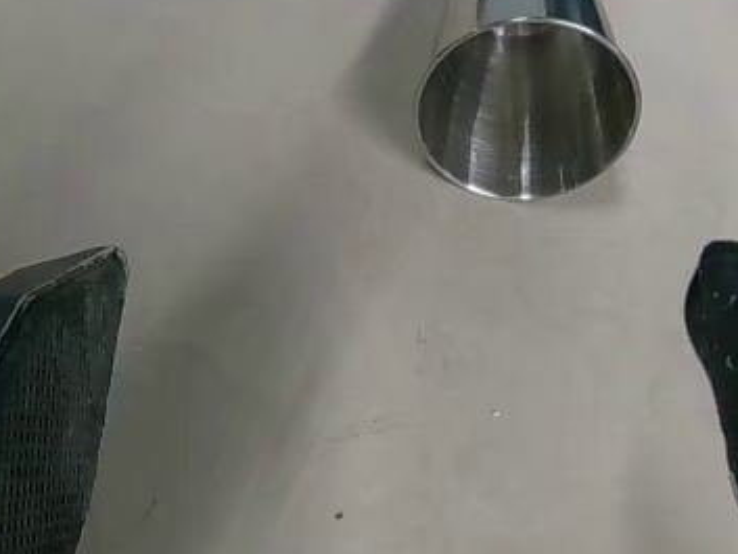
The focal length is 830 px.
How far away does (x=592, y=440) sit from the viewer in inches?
7.52

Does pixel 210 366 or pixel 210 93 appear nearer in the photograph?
pixel 210 366

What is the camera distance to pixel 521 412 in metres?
0.192

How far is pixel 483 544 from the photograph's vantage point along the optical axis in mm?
171

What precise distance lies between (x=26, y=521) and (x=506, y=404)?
136 millimetres

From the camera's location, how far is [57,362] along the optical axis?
0.079 meters

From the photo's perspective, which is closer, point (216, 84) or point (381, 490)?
point (381, 490)

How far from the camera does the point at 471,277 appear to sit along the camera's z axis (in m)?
0.215

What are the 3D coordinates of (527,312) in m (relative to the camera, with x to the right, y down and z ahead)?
(0.040, 0.009, 0.212)

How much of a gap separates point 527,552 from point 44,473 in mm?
120

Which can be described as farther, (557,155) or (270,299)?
(557,155)

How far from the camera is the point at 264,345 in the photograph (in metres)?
0.186

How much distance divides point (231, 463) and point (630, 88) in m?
0.137

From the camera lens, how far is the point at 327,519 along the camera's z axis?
166mm

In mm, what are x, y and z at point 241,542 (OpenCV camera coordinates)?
(-24, 50, 159)

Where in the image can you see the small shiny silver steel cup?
(529, 57)

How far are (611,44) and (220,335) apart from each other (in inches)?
4.68

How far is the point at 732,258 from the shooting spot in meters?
0.096
